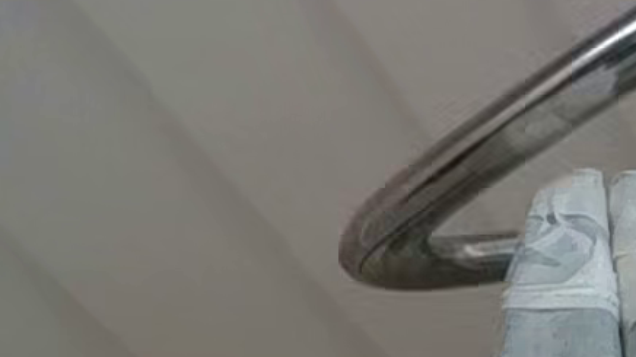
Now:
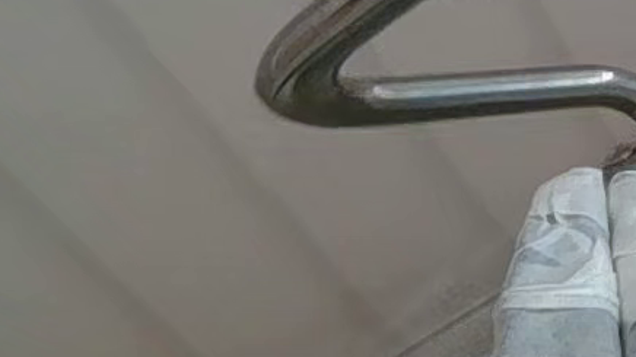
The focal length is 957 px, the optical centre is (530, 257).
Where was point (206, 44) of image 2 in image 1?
[301, 195]
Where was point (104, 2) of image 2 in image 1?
[201, 162]
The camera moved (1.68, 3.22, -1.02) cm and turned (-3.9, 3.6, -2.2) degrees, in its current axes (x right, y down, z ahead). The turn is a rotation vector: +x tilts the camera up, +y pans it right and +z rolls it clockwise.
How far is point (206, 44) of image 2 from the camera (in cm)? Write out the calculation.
In image 1: (301, 195)
Lens distortion: small
Without the rotation = (301, 195) rotated by (3.9, -3.6, 2.2) degrees = (238, 117)
Shift in y = 117 - 44 = 73 px
Pixels from centre = 117 - 257 = -140 px
Depth = (focal length * move down - pixels from centre * move ahead) / shift = (957 * 3.22 - (-140) * (-1.02)) / 73 = (3081.54 - 142.8) / 73 = 2938.74 / 73 = 40.3 cm
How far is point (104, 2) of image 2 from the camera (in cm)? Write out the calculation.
In image 1: (201, 162)
Lens distortion: small
Without the rotation = (201, 162) rotated by (3.9, -3.6, 2.2) degrees = (134, 78)
Shift in y = 78 - 2 = 76 px
Pixels from centre = 78 - 257 = -179 px
Depth = (focal length * move down - pixels from centre * move ahead) / shift = (957 * 3.22 - (-179) * (-1.02)) / 76 = (3081.54 - 182.58) / 76 = 2898.96 / 76 = 38.1 cm
